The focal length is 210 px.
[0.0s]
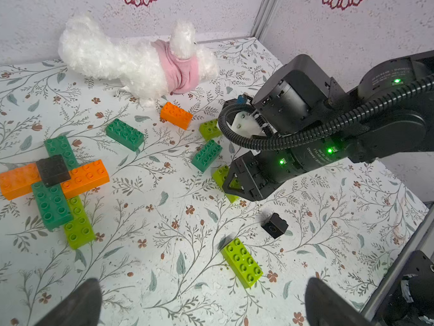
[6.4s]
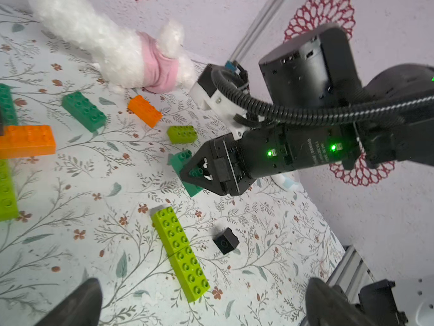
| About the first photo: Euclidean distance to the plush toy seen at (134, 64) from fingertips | 40 centimetres |
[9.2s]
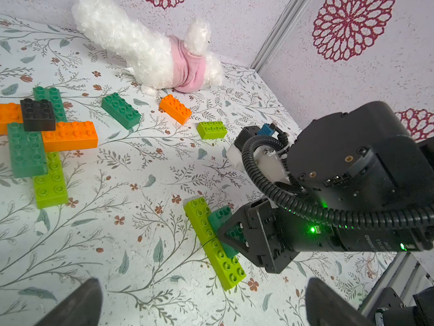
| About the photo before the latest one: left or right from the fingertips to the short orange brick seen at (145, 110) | left |
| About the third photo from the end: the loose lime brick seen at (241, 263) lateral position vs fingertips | right by 5 centimetres |
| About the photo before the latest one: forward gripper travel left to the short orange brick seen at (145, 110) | 37 centimetres |
